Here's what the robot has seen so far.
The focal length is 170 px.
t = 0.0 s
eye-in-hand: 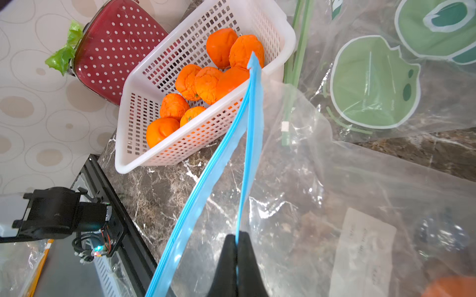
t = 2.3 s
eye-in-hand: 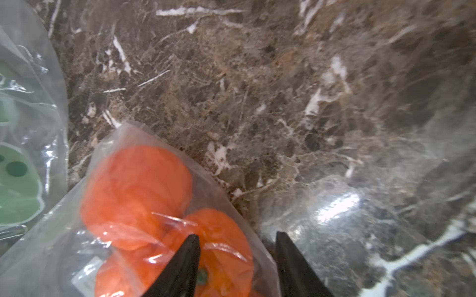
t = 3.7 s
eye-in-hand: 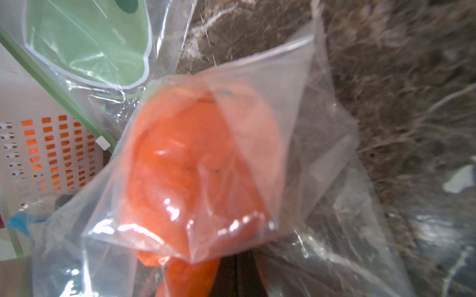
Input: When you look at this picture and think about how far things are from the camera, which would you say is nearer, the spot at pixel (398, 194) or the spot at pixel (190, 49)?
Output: the spot at pixel (398, 194)
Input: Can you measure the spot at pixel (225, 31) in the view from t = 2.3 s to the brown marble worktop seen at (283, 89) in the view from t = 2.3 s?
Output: 68 millimetres
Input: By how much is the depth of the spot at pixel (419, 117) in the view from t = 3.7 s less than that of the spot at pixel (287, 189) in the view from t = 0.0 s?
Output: 174 millimetres
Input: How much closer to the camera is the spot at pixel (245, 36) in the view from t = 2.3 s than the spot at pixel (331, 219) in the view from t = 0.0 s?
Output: 70 millimetres
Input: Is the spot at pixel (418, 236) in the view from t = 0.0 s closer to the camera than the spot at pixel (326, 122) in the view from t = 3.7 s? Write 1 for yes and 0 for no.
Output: 0
